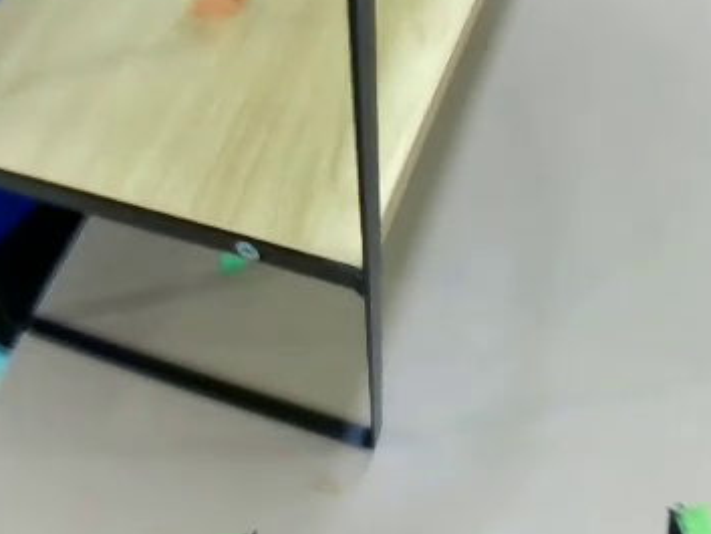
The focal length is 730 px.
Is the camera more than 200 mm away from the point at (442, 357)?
yes
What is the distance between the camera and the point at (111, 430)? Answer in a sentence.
The depth is 349 mm.
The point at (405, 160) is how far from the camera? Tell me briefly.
226 mm, roughly.
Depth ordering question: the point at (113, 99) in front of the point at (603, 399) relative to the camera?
yes
